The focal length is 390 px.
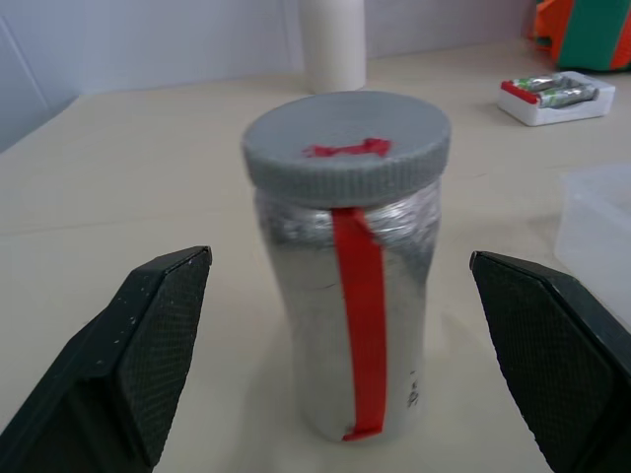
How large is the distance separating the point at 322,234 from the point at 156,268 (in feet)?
0.11

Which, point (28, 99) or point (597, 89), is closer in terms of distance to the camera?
point (597, 89)

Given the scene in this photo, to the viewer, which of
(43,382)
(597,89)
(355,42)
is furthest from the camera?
(355,42)

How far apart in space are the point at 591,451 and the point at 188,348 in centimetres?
7.6

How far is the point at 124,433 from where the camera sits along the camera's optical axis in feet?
0.20

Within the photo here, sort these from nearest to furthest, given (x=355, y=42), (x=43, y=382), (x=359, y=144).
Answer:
(x=43, y=382)
(x=359, y=144)
(x=355, y=42)

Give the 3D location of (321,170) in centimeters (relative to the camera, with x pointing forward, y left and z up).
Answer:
(7.5, -0.1, 1.3)

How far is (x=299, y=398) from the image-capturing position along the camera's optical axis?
0.464 ft

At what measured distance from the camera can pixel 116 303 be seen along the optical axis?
2.66 inches

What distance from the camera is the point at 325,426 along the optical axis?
5.09 inches

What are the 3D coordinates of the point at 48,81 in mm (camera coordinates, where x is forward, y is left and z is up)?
(586, 408, 241)

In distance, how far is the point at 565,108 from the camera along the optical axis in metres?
0.33

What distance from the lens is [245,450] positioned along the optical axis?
0.434 feet

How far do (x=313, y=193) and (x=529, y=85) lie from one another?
1.189 feet

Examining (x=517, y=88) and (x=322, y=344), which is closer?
(x=322, y=344)

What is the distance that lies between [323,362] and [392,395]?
26mm

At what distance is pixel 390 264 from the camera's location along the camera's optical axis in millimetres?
87

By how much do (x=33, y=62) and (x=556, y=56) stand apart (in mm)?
711

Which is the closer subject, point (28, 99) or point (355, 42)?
point (355, 42)

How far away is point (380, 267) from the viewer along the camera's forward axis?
0.09 metres

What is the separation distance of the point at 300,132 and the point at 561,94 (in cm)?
32.5

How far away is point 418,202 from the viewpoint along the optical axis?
0.09m

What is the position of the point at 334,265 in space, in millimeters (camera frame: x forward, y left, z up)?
(85, -4, -6)
